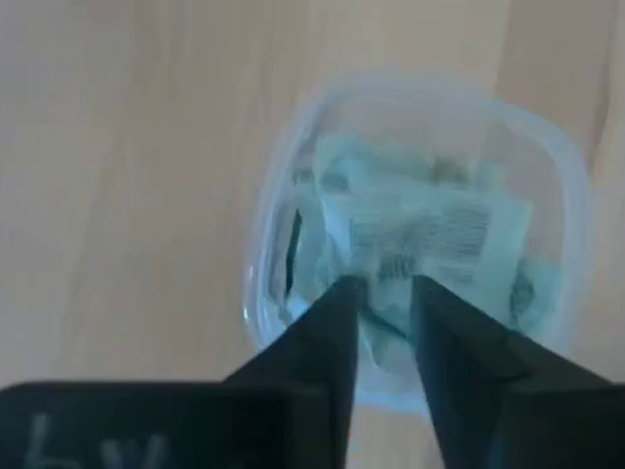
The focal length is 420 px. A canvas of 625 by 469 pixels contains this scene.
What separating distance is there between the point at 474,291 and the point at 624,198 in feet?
0.37

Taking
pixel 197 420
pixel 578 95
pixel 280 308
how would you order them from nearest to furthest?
pixel 197 420 < pixel 280 308 < pixel 578 95

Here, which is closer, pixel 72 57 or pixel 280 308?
pixel 280 308

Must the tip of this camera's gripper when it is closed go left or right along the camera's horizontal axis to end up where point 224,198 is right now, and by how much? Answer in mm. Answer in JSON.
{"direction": "left", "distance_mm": 49}

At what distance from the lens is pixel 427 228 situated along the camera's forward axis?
0.11 meters

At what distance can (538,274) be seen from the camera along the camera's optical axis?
0.11 meters

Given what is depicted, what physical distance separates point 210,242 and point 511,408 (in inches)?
4.77

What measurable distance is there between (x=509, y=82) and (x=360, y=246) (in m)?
0.11

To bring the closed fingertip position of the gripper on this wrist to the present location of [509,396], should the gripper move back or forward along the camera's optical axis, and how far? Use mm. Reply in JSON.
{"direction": "back", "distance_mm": 54}

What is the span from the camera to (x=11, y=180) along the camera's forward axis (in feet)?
0.50

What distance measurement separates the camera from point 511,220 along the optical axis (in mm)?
110

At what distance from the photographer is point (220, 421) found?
3.5cm

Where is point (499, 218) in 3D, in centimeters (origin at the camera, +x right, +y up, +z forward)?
(5.0, 0.4, 11.0)

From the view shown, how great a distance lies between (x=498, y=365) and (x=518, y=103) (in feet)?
0.47

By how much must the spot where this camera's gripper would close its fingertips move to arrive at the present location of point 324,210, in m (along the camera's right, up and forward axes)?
(-0.014, 0.024, 0.001)

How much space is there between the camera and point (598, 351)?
165mm

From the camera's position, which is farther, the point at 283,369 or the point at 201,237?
the point at 201,237

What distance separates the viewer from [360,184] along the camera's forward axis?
111 mm

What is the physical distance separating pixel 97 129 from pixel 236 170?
0.167 feet

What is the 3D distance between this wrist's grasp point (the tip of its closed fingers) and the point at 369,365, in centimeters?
1.6

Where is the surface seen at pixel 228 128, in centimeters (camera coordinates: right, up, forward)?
(-3.1, 4.0, 15.9)

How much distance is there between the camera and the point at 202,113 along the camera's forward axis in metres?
0.16

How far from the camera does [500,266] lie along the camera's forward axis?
11.0cm

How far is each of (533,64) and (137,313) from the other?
18.4cm

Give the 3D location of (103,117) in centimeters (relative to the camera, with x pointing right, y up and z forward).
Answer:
(-7.5, 4.2, 15.6)

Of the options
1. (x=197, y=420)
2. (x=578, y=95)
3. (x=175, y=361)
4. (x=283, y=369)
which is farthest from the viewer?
(x=578, y=95)
